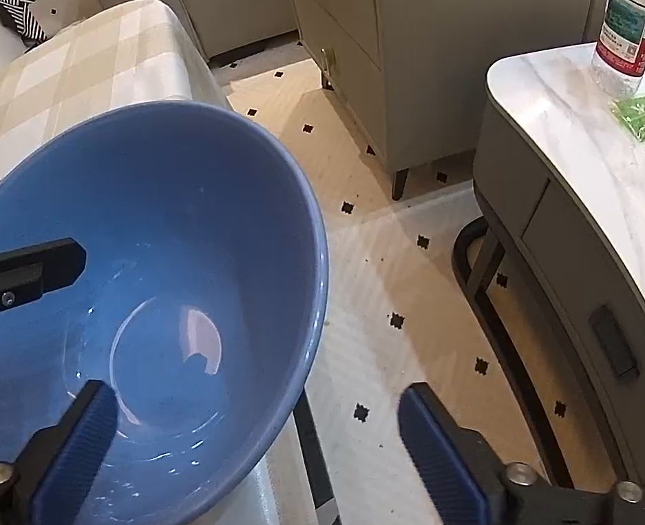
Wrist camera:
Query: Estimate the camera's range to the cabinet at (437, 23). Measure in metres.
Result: 0.430 metres.
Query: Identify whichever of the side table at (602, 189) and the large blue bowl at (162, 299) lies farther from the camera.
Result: The side table.
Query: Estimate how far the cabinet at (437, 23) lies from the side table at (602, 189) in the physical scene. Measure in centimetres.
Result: 26.6 centimetres.
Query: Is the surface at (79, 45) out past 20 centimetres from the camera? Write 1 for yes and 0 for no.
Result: 1
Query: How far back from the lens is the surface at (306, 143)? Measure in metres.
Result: 0.857 metres.
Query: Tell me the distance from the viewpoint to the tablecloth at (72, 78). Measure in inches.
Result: 13.6 inches.
